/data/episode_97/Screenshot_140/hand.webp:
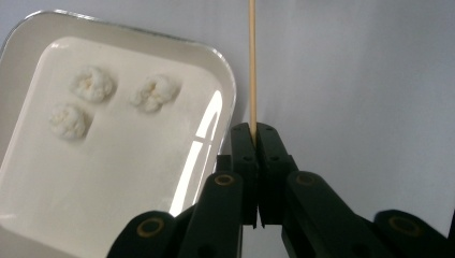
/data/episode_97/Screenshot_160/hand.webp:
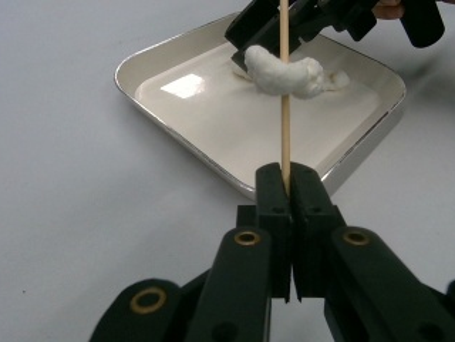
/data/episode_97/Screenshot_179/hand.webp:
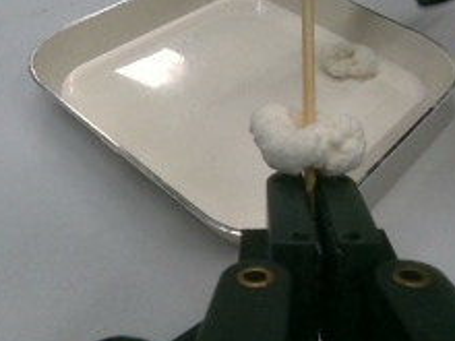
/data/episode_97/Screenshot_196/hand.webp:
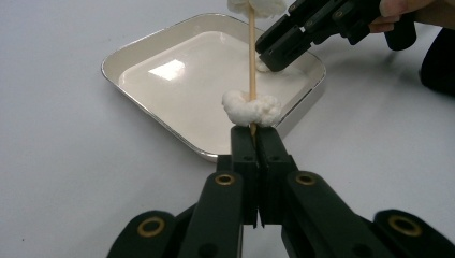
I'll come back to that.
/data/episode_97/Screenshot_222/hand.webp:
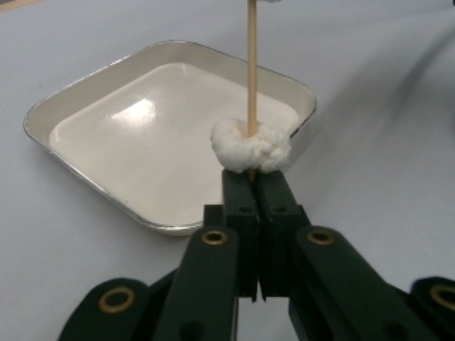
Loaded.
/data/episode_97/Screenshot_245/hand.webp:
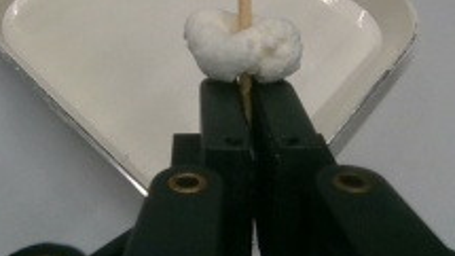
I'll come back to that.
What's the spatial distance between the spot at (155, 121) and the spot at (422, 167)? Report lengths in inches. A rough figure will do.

4

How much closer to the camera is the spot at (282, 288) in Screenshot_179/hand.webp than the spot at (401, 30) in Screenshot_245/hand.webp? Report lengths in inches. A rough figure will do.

5

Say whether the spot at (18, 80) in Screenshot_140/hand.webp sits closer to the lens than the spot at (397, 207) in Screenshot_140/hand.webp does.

No

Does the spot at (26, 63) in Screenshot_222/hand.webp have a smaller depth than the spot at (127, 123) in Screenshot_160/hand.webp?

No

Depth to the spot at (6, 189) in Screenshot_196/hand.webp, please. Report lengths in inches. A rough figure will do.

5

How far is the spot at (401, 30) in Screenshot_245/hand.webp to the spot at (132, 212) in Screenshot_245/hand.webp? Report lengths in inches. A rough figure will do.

6

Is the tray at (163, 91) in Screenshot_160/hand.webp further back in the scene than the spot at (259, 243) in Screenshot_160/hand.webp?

Yes

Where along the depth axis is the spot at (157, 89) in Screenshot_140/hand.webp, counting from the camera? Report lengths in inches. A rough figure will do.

5

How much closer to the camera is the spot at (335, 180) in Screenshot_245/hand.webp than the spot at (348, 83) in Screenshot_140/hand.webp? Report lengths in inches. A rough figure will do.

3

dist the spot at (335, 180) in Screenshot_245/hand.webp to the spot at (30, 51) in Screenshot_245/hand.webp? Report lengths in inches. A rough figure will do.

6

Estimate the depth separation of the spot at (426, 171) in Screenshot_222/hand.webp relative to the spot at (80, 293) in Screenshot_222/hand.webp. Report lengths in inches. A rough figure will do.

2

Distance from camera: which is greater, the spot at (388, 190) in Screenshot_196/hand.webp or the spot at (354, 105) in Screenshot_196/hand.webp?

spot at (354, 105) in Screenshot_196/hand.webp

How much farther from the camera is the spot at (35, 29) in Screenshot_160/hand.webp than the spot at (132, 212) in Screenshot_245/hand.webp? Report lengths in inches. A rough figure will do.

4

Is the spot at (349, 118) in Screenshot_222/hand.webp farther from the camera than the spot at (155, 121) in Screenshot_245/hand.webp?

Yes

